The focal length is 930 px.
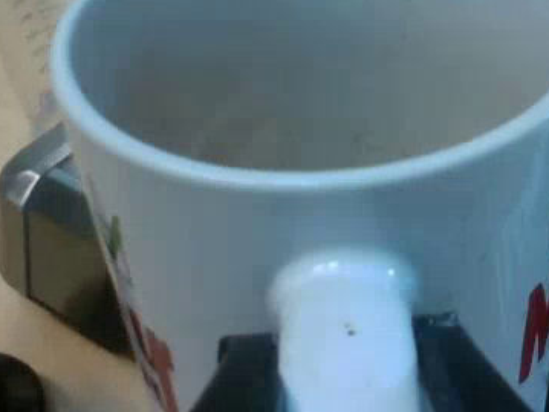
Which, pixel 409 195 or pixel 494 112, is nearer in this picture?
pixel 409 195

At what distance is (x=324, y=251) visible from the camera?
12.0 cm

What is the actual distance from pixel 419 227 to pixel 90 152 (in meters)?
0.047

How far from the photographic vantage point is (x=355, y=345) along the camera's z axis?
0.104 m

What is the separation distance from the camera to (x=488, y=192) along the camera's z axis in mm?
122

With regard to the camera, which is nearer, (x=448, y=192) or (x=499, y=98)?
(x=448, y=192)

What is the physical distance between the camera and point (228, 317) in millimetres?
133

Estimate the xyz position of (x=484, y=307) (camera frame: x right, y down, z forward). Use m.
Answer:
(0.031, 0.015, 0.138)

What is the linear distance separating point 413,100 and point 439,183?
0.070 m

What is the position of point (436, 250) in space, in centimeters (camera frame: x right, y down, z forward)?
(2.2, 0.6, 12.4)

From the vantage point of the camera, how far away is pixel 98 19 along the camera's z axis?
15.3cm

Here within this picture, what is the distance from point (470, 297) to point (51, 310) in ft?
0.692

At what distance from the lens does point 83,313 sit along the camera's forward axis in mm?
305

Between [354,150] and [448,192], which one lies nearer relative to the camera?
[448,192]

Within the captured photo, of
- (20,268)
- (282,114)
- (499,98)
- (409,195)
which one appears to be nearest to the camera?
(409,195)

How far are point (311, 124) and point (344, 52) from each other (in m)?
0.018

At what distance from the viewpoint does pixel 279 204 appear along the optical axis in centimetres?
11.6

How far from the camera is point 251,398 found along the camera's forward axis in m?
0.092

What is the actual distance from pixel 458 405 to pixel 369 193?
0.034 metres

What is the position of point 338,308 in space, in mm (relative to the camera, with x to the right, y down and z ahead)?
(8, 12, 110)

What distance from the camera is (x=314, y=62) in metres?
0.184

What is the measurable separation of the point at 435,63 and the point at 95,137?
0.076 m

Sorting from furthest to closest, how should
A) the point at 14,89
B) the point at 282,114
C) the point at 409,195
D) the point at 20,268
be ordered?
the point at 14,89 → the point at 20,268 → the point at 282,114 → the point at 409,195
